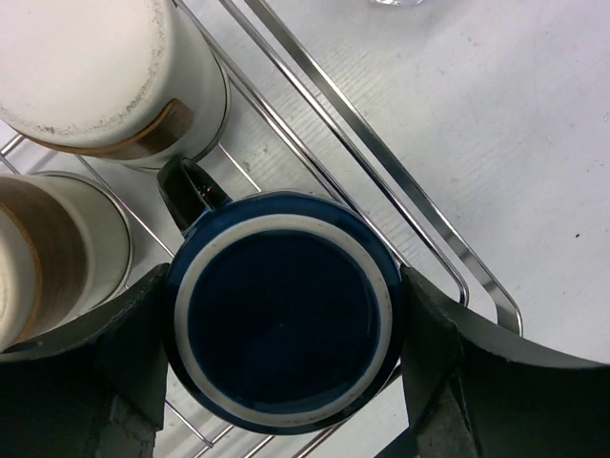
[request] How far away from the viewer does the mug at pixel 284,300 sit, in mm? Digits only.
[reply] 115
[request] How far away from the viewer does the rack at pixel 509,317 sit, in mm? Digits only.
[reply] 239
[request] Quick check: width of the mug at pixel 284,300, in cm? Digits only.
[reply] 7.3
